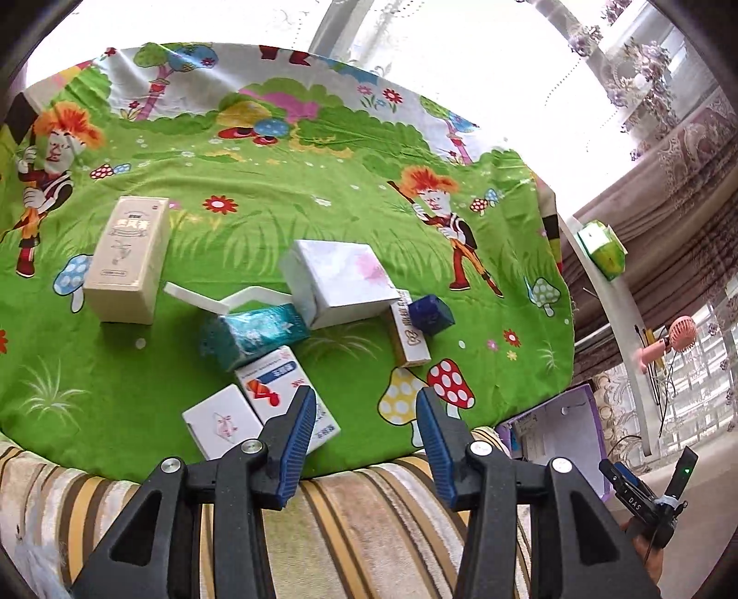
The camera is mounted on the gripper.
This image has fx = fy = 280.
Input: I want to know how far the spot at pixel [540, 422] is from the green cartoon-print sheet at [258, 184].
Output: 0.625 m
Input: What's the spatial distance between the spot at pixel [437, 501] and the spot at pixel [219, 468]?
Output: 0.150 m
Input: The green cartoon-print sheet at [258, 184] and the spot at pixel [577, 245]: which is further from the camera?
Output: the spot at pixel [577, 245]
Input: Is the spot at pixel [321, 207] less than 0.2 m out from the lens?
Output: no
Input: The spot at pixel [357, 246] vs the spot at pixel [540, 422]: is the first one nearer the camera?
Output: yes
